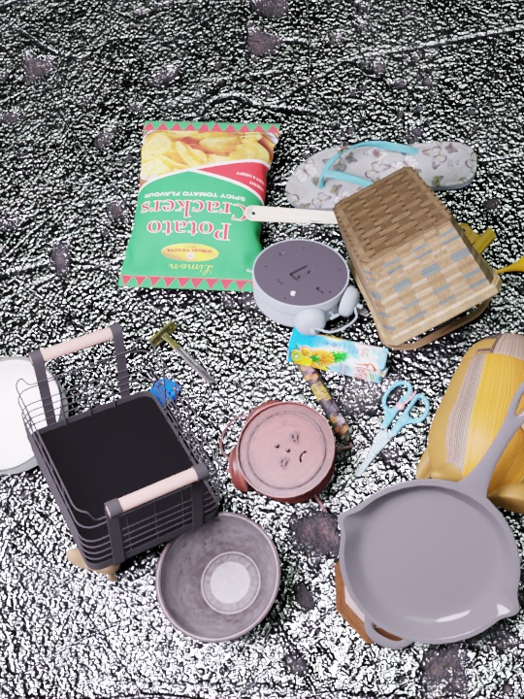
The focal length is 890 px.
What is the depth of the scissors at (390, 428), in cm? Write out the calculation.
Edges: (354, 473), (430, 405)
Real size across the view ~ 12.7 cm
Size in the image = sqrt((430 - 354)**2 + (473 - 405)**2) = 102 px
Depth = focal length * real size / size in the image = 890 * 12.7 / 102 = 110.8 cm
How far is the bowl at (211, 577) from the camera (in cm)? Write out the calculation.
Edges: (219, 513), (219, 642)
Real size across the view ~ 15.0 cm
Size in the image = 642 - 513 = 129 px
Depth = focal length * real size / size in the image = 890 * 15.0 / 129 = 103.5 cm
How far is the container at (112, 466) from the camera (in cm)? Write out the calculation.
Edges: (37, 349), (114, 578)
Real size across the view ~ 27.2 cm
Size in the image = sqrt((114 - 37)**2 + (578 - 349)**2) = 242 px
Depth = focal length * real size / size in the image = 890 * 27.2 / 242 = 100.0 cm
